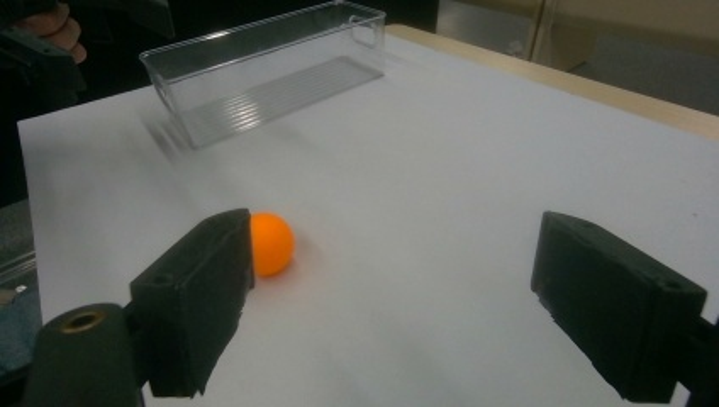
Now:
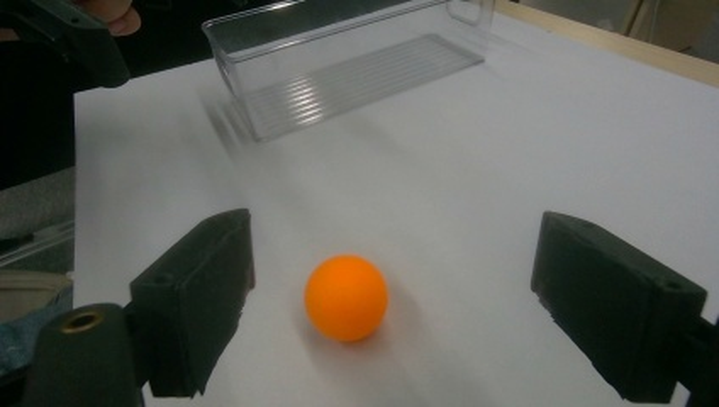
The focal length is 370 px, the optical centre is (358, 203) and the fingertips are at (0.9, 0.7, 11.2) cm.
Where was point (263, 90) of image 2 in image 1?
[197, 108]
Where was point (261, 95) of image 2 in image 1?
[196, 112]
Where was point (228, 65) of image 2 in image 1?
[164, 87]
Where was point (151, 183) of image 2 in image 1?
[101, 189]
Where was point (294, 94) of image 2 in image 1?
[225, 110]
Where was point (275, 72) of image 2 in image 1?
[207, 92]
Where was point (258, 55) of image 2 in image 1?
[189, 77]
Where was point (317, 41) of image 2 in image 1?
[240, 64]
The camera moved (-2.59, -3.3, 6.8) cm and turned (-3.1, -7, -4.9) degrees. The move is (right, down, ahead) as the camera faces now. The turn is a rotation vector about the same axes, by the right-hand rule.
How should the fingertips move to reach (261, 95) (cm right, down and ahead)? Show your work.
Match in image 1: (196, 112)
Lens distortion: small, but there's too little parallax to triangulate reliably
Estimated depth: about 28.8 cm
Right of the camera = (x - centre x) * depth / focal length = (261 - 358) * 28.8 / 370 = -7.6 cm
Down from the camera = (y - centre y) * depth / focal length = (95 - 203) * 28.8 / 370 = -8.4 cm
From the fingertips = (right, down, depth) - fingertips = (-7.6, -8.4, 28.8) - (0.9, 0.7, 11.2) = (-8.5, -9.1, 17.6) cm
Would closing now pinch that exact spot? no
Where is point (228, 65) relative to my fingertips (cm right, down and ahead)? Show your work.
Match in image 1: (164, 87)
Lens distortion: small
Without the rotation = (164, 87) rotated by (3.1, 7, 4.9) degrees = (226, 58)
Disparity in y = 58 - 65 = -7 px, too small to triangulate
Estimated depth: about 26.6 cm
Right of the camera: about -9.5 cm
Down from the camera: about -10.0 cm
From the fingertips = (right, down, depth) - fingertips = (-9.5, -10.0, 26.6) - (0.9, 0.7, 11.2) = (-10.4, -10.7, 15.4) cm
Would closing now pinch that exact spot? no
